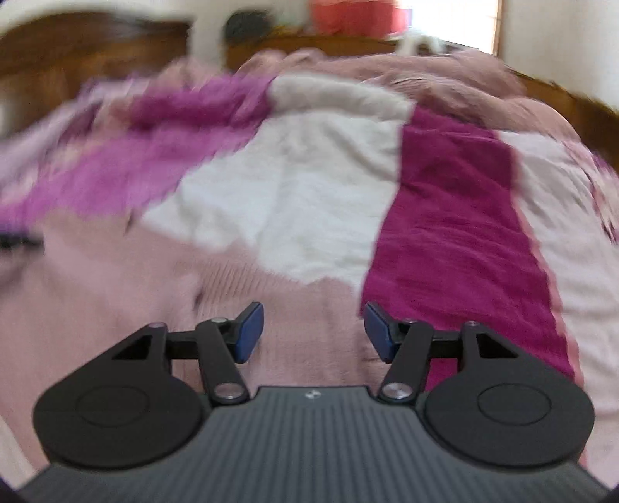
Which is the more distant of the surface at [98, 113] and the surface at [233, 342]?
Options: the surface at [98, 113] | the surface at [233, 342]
the surface at [98, 113]
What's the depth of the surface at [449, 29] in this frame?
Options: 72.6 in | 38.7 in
72.6 in
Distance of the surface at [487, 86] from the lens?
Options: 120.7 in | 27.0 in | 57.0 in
27.0 in
